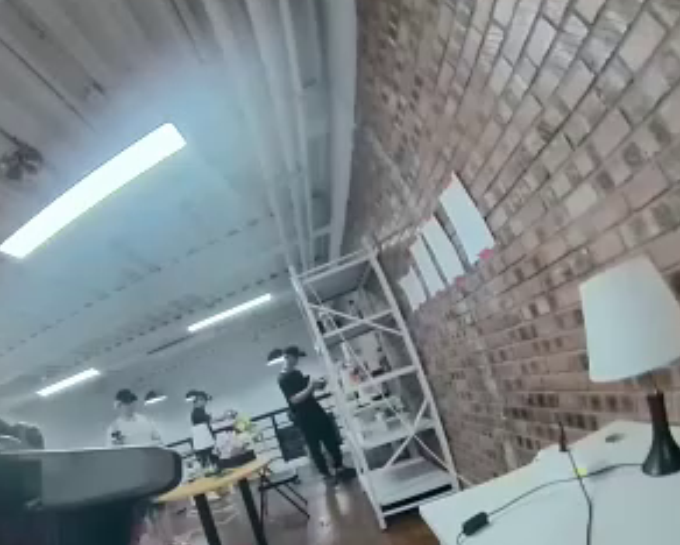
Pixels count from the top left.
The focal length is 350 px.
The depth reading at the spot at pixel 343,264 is 9.0ft.
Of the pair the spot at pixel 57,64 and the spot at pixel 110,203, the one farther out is the spot at pixel 110,203.
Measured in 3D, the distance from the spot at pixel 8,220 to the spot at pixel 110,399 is 9.7ft.
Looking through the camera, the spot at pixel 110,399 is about 12.2ft away.
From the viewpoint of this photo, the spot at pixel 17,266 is 7.1ft away.
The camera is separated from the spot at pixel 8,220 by 6.0ft.
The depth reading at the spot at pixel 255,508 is 6.9ft.
